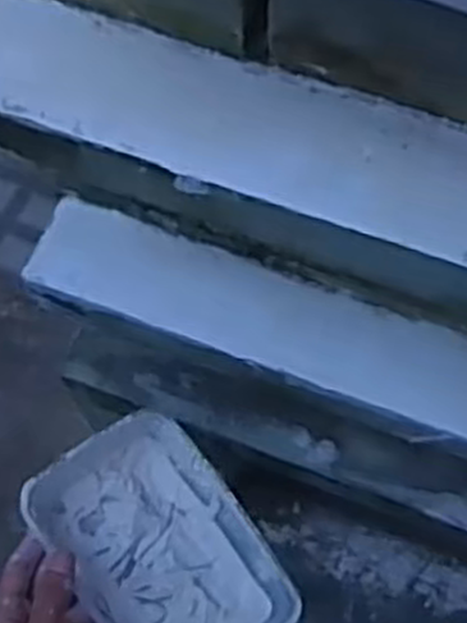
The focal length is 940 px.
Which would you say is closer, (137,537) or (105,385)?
(137,537)

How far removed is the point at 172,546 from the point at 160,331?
0.957ft

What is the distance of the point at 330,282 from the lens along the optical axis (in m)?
0.860

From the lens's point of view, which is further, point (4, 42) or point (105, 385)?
point (105, 385)

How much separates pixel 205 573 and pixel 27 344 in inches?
48.23

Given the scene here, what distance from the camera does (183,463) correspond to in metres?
0.626

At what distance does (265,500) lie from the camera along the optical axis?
152.4 centimetres

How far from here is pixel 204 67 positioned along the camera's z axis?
24.86 inches

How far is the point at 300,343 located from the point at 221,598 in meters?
0.302

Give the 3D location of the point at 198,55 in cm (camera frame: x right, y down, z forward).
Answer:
(-2.3, -16.5, 63.2)

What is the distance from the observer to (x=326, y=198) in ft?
1.945

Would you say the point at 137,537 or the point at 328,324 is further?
the point at 328,324

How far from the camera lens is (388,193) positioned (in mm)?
589

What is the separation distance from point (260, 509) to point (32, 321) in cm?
58.7

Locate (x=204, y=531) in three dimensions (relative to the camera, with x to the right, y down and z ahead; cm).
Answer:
(-2.0, 14.6, 61.6)

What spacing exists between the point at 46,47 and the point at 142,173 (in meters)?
0.104

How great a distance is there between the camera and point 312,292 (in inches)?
33.77

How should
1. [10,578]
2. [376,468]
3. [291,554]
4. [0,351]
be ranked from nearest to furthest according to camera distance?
[10,578] < [376,468] < [291,554] < [0,351]

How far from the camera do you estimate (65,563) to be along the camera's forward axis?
21.44 inches

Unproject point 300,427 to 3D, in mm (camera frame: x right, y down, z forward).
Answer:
(78, 137, 1100)

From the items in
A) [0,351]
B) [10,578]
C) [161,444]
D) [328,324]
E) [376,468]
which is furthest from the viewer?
[0,351]

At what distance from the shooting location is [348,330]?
2.773ft

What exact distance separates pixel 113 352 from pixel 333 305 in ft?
1.195
